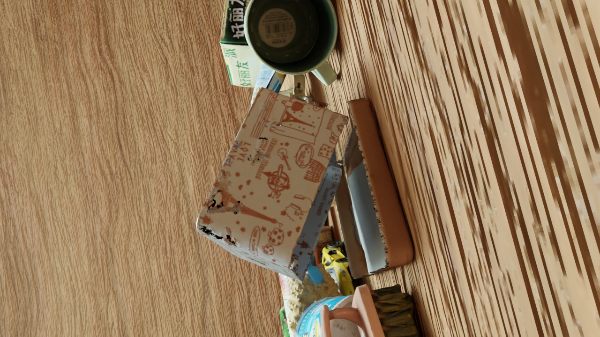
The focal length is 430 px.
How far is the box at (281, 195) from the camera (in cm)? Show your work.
Opposite edges: (305, 101), (243, 259)
Actual size ≈ 15.5 cm
Size in the image = √((305 − 243)² + (259 − 101)²) = 170 px
Depth = focal length × actual size ÷ size in the image = 430 × 15.5 ÷ 170 = 39.2 cm
